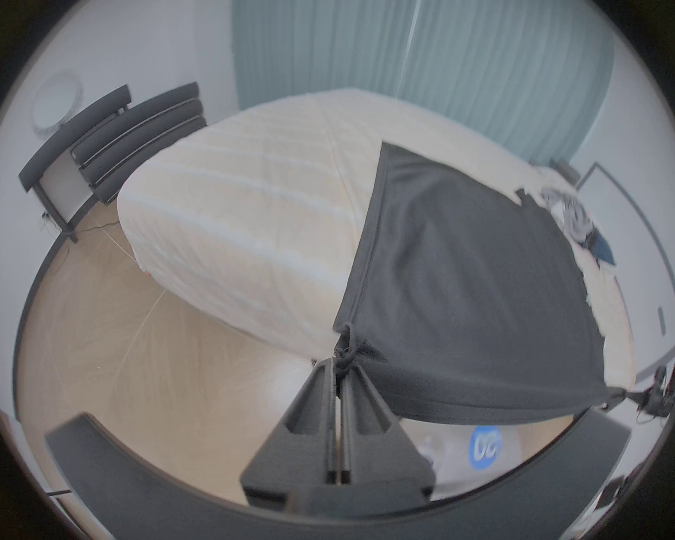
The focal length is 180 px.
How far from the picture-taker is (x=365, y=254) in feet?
0.567

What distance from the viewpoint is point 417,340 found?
0.447 ft

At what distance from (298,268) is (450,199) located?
0.789 ft

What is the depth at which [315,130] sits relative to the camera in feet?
1.090

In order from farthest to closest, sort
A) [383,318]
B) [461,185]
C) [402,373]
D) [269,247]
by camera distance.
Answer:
[461,185]
[269,247]
[383,318]
[402,373]

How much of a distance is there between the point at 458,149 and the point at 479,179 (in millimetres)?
181

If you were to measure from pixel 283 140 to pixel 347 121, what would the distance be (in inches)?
8.43

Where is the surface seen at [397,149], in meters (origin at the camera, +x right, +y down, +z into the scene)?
(0.116, -0.227, 0.293)

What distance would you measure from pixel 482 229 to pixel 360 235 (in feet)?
0.618

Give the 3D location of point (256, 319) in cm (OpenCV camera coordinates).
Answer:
(-11.3, 7.0, 24.1)

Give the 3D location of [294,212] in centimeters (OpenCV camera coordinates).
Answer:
(-4.6, -6.3, 19.1)

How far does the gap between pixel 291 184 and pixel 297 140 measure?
154 mm

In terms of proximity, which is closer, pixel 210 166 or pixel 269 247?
pixel 269 247

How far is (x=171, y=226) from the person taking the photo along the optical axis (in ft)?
0.586

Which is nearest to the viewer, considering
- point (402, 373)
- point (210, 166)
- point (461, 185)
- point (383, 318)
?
point (402, 373)

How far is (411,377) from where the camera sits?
122 mm

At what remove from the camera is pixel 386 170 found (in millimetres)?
252

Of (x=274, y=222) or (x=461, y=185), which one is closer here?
(x=274, y=222)

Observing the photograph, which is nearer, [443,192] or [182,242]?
[182,242]

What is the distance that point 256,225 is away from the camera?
0.178 meters

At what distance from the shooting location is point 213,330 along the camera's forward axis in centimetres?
49.5

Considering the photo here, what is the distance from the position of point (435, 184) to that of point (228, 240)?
0.298 metres

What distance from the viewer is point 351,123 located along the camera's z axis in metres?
0.379
